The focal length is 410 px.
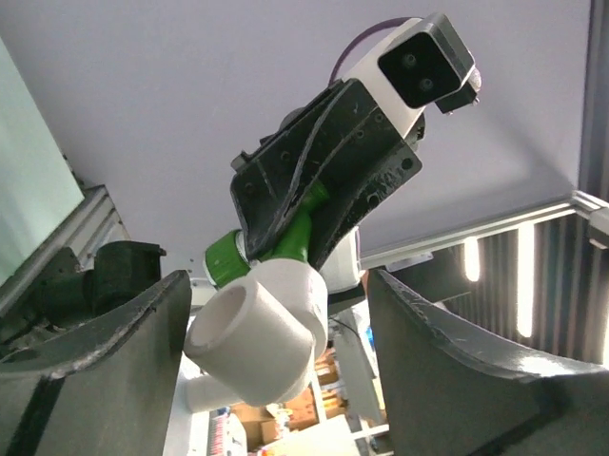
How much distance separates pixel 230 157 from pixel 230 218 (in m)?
0.129

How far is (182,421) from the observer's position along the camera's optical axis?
0.803 meters

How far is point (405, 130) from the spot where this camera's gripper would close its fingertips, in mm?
165

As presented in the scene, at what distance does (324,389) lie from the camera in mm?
4246

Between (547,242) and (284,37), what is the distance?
10.019 feet

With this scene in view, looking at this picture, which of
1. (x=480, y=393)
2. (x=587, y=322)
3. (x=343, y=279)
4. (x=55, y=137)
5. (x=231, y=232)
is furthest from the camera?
(x=587, y=322)

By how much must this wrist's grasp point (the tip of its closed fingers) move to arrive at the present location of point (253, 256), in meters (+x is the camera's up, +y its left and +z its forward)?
(0.004, 0.015, 0.047)

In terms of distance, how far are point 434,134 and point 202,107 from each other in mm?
434

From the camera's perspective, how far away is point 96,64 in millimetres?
654

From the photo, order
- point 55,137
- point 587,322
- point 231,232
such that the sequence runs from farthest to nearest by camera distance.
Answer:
1. point 587,322
2. point 55,137
3. point 231,232

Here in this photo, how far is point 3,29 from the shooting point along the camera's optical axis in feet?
1.993

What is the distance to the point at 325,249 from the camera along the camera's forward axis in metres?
0.219

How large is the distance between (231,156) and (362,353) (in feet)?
1.840

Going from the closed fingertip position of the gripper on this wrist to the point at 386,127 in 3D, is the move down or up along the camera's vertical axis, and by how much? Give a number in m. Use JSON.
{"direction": "up", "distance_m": 0.080}

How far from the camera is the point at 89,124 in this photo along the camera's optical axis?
0.694m

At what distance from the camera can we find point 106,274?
447 millimetres

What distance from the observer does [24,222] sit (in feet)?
1.622

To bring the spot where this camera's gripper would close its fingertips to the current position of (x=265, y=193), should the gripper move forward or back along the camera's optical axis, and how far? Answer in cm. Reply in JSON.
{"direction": "forward", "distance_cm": 9.4}

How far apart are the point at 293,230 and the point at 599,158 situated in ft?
8.067

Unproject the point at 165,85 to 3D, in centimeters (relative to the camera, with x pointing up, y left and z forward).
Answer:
(24.4, 23.9, 68.5)

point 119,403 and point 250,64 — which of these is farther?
point 250,64

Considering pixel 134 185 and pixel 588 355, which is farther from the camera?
pixel 588 355

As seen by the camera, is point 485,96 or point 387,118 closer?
point 387,118

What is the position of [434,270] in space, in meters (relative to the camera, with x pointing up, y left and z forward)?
(-0.103, -0.315, 1.012)

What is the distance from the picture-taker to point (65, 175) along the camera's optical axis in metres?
0.626

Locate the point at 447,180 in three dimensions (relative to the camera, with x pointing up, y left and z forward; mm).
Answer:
(95, -287, 837)

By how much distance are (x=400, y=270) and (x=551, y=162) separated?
1.310 ft
